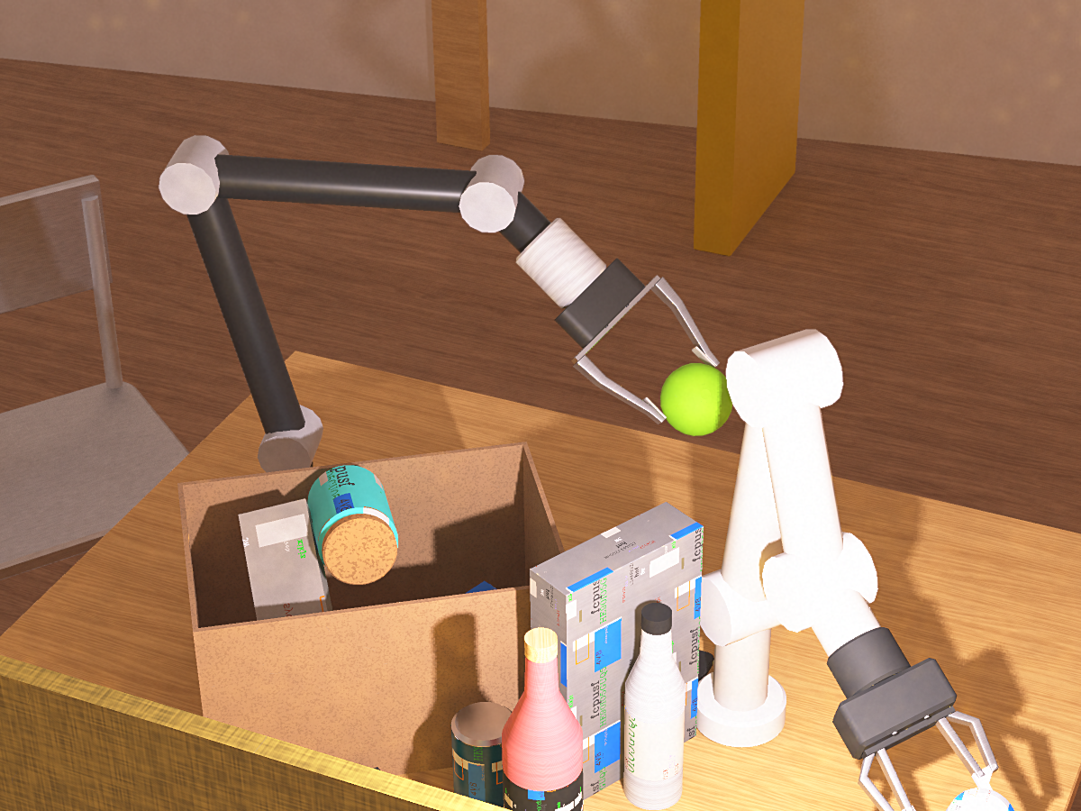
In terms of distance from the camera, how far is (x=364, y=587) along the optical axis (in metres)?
2.48

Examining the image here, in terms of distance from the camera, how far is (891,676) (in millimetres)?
2060

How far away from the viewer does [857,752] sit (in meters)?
2.06

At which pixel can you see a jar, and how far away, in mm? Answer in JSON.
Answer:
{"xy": [353, 524], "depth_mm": 2266}

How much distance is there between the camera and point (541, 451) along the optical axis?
280.7cm

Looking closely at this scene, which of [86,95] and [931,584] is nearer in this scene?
[931,584]

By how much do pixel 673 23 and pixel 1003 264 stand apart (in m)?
1.08

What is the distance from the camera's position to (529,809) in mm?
2077

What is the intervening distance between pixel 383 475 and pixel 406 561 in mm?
122

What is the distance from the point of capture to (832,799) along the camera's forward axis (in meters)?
2.27

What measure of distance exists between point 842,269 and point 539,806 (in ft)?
10.29

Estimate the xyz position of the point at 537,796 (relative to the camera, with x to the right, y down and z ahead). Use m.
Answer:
(-0.003, 0.364, 2.066)

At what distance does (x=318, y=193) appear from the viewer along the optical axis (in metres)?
2.41

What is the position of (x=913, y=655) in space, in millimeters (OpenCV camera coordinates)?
(414, 277, 2458)

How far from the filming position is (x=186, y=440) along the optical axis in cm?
449.3

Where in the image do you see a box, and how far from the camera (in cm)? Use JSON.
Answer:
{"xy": [609, 624], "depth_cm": 217.0}

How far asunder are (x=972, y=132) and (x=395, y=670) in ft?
11.88

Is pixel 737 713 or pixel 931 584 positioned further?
pixel 931 584
